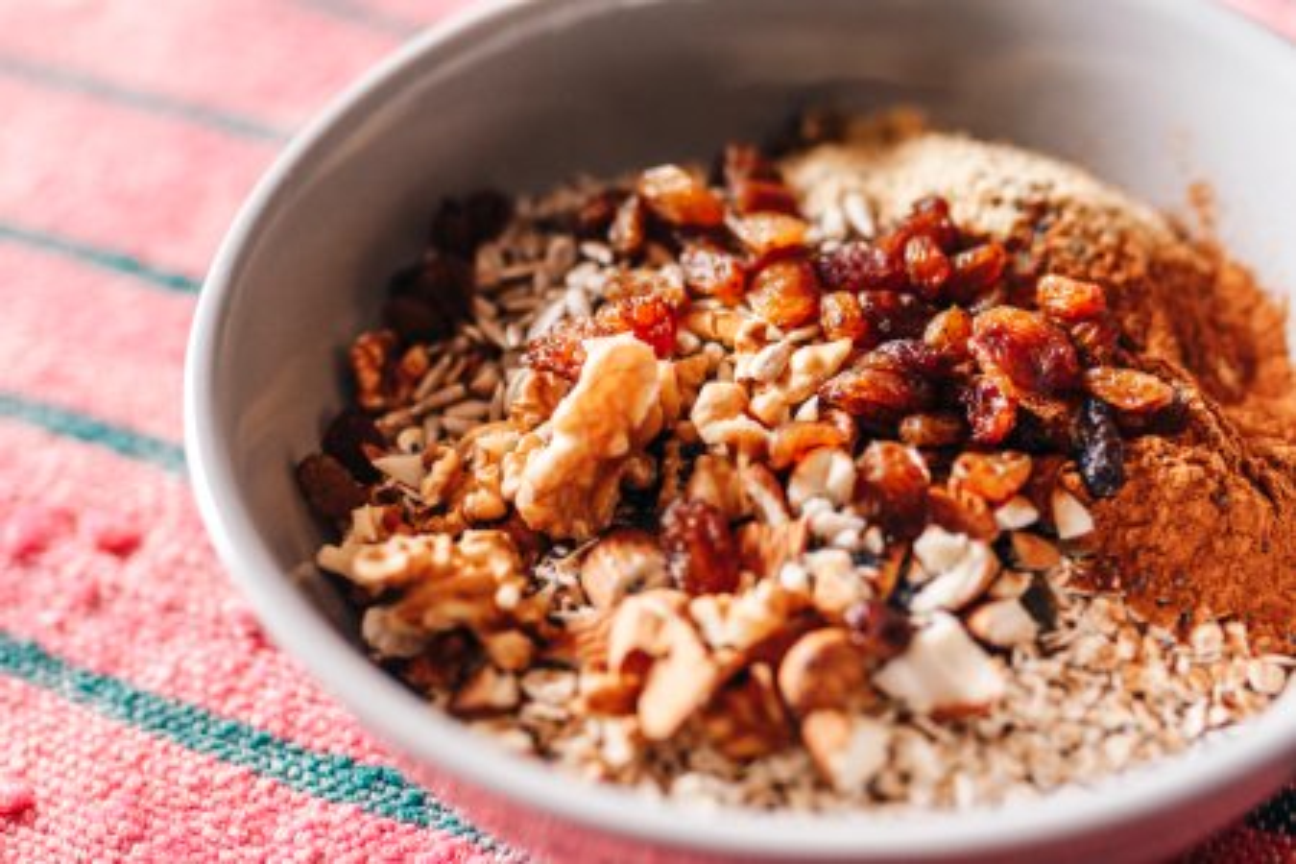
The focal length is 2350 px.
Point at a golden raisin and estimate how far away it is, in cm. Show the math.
Location: (1130, 390)
Edges: (1087, 378), (1173, 398)
Span in pixels = sqrt((1173 - 1087)^2 + (398 - 378)^2) = 88 px
Actual span ≈ 1.1 cm
Distance = focal length * actual span / span in pixels = 2350 * 1.1 / 88 = 29.4 cm
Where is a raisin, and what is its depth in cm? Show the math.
Location: (876, 393)
Edges: (819, 390), (931, 398)
Span in pixels = sqrt((931 - 819)^2 + (398 - 390)^2) = 112 px
Actual span ≈ 1.4 cm
Distance = focal length * actual span / span in pixels = 2350 * 1.4 / 112 = 29.4 cm
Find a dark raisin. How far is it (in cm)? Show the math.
Location: (698, 548)
Edges: (678, 499), (718, 591)
Span in pixels = sqrt((718 - 678)^2 + (591 - 499)^2) = 100 px
Actual span ≈ 1.2 cm
Distance = focal length * actual span / span in pixels = 2350 * 1.2 / 100 = 28.2 cm
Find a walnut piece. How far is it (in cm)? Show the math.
Location: (591, 442)
Edges: (548, 534), (640, 344)
Span in pixels = sqrt((640 - 548)^2 + (534 - 344)^2) = 211 px
Actual span ≈ 2.7 cm
Distance = focal length * actual span / span in pixels = 2350 * 2.7 / 211 = 30.1 cm
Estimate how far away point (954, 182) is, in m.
0.334
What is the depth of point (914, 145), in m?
0.352
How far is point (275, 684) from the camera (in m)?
0.325
